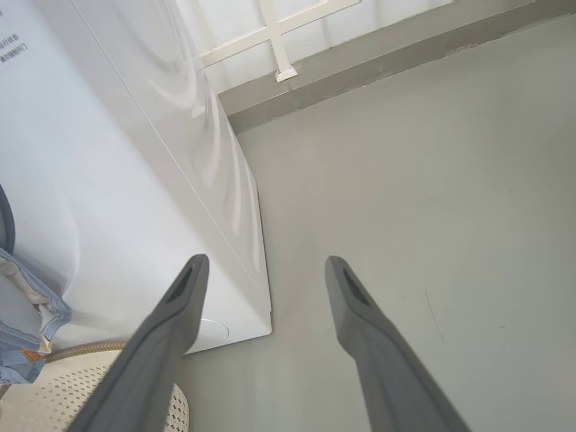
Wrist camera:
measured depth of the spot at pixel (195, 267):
90mm
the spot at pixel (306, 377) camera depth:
409mm
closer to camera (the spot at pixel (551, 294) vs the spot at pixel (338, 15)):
The spot at pixel (551, 294)
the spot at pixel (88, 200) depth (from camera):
233mm
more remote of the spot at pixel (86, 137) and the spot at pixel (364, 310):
The spot at pixel (86, 137)
